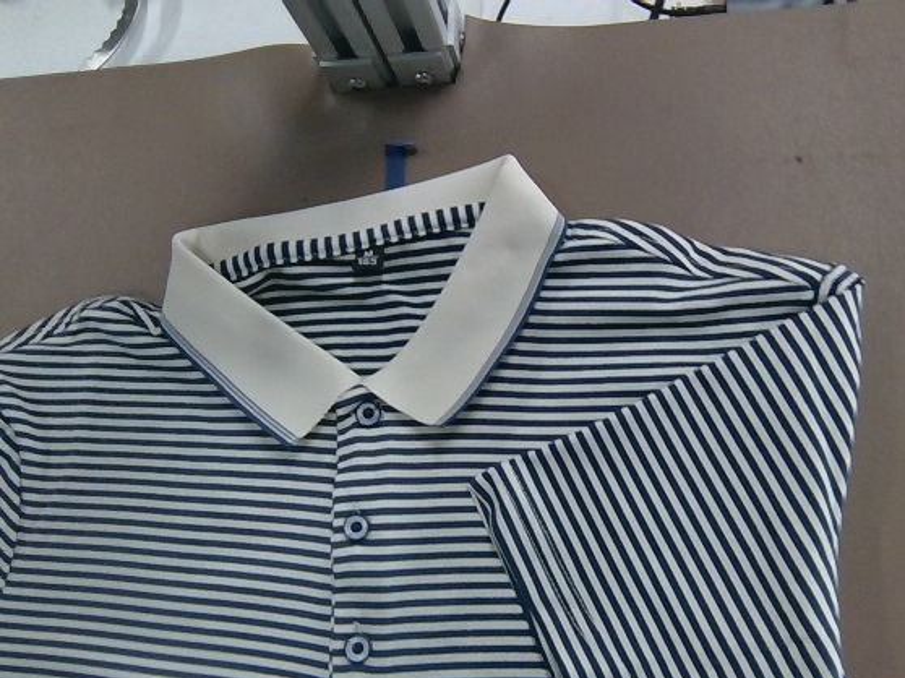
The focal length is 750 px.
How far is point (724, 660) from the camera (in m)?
0.284
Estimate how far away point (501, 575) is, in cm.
30.9
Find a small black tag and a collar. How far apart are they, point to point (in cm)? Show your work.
Small black tag: at (368, 260), depth ≈ 34.3 cm
Collar: at (286, 381), depth ≈ 33.8 cm
Gap in the image plane ≈ 6.6 cm
Depth gap = 34.3 - 33.8 = 0.5 cm
Distance = sqrt(gap in the image plane^2 + depth gap^2) = sqrt(6.6^2 + 0.5^2) = 6.6 cm
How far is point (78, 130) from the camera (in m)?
0.396
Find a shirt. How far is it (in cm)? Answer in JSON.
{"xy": [456, 479], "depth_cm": 32.5}
